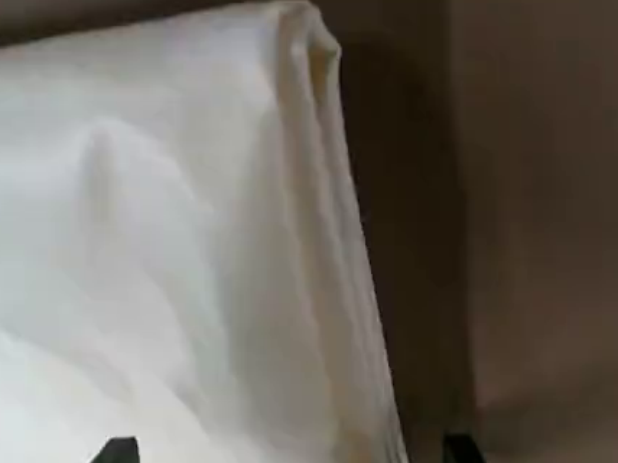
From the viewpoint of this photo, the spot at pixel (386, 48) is 101 millimeters away.
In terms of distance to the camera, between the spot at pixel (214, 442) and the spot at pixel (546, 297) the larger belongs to the spot at pixel (214, 442).
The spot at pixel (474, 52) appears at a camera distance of 97 millimeters.
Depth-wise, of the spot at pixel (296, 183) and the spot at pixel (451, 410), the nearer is the spot at pixel (296, 183).
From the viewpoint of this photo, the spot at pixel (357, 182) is 117 millimeters away.
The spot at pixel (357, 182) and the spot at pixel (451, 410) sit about 69 millimeters from each other.
